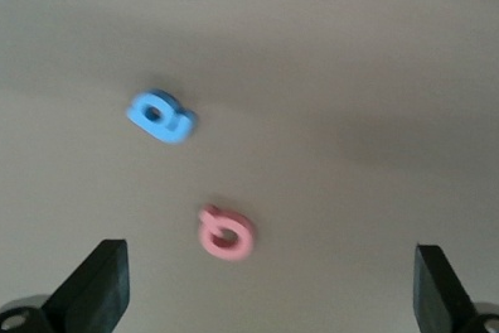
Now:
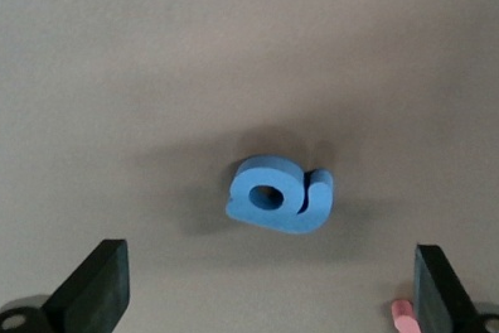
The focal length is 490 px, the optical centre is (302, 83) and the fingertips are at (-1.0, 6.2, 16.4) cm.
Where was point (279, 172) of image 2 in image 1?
[165, 103]
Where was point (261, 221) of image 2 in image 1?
[145, 126]
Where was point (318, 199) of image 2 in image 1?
[182, 127]
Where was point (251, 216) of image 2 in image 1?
[140, 121]
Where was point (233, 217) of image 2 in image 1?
[129, 117]
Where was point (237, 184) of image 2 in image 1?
[138, 100]
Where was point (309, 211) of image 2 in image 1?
[175, 131]
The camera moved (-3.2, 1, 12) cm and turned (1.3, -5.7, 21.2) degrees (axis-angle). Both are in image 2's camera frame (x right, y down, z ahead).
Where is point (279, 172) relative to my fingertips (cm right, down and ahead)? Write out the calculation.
Same point in image 1: (165, 103)
Lens distortion: small
Corrected for the turn = (165, 103) rotated by (-1.3, 5.7, -21.2) degrees = (233, 152)
Shift in x = 233 - 279 = -46 px
Pixels from centre = 233 - 302 = -69 px
Depth = (focal length * move right - pixels from centre * move ahead) / shift = (490 * (-3.2) - (-69) * 12) / (-46) = (-1568 - (-828)) / (-46) = -740 / (-46) = 16.1 cm
Right of the camera = (x - centre x) * depth / focal length = (279 - 302) * 16.1 / 490 = -0.8 cm
Down from the camera = (y - centre y) * depth / focal length = (172 - 83) * 16.1 / 490 = 2.9 cm
Offset = (right, down, depth) - fingertips = (-0.8, 2.9, 16.1) - (-1.0, 6.2, 16.4) = (0.2, -3.3, -0.3) cm
Would closing now pinch that exact spot? no
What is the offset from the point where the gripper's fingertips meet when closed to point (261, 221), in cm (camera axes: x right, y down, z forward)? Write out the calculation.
Same point in image 1: (145, 126)
Lens distortion: small
Corrected for the turn = (145, 126) rotated by (-1.3, 5.7, -21.2) degrees = (223, 180)
Shift in y = 180 - 221 = -41 px
Pixels from centre = 180 - 83 = 97 px
Depth = (focal length * move down - pixels from centre * move ahead) / shift = (490 * 1 - 97 * 12) / (-41) = (490 - 1164) / (-41) = -674 / (-41) = 16.4 cm
Right of the camera = (x - centre x) * depth / focal length = (261 - 302) * 16.4 / 490 = -1.4 cm
Down from the camera = (y - centre y) * depth / focal length = (221 - 83) * 16.4 / 490 = 4.6 cm
Offset = (right, down, depth) - fingertips = (-1.4, 4.6, 16.4) - (-1.0, 6.2, 16.4) = (-0.4, -1.6, 0.0) cm
Would closing now pinch that exact spot? maybe
